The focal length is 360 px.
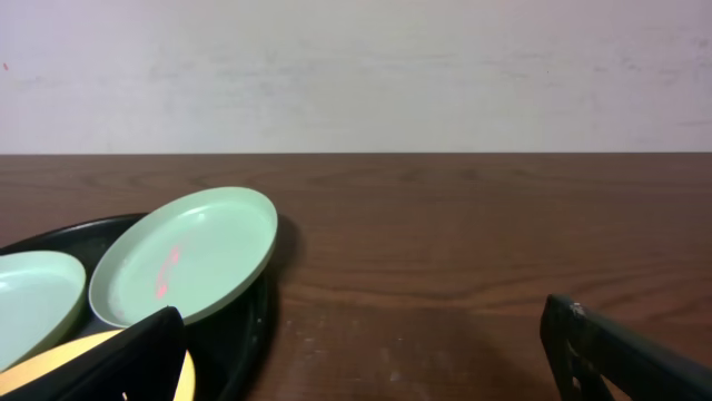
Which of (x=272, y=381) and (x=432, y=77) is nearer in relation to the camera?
(x=272, y=381)

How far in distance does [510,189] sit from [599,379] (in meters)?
0.45

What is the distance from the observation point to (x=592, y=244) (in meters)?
0.38

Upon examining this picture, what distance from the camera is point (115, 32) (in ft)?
1.85

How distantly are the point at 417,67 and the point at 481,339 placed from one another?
406mm

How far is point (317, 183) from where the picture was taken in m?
0.54

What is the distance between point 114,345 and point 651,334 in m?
0.36

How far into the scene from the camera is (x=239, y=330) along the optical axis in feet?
0.99

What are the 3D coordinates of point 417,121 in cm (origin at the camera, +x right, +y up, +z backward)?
(10.6, 12.6, -59.0)

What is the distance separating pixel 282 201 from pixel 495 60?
37.4 centimetres

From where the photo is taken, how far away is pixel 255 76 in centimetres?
57.7

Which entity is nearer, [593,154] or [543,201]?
[543,201]

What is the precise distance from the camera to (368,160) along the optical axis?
1.952ft

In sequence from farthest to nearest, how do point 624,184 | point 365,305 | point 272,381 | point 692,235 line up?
point 624,184 → point 692,235 → point 365,305 → point 272,381

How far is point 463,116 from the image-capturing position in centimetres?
57.7

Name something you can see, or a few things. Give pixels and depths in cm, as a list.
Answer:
- plain pale wall [356, 67]: 55.6 cm

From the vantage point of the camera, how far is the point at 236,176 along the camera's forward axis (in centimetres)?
56.7

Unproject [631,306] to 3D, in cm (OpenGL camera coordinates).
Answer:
(24.0, -9.3, -30.8)
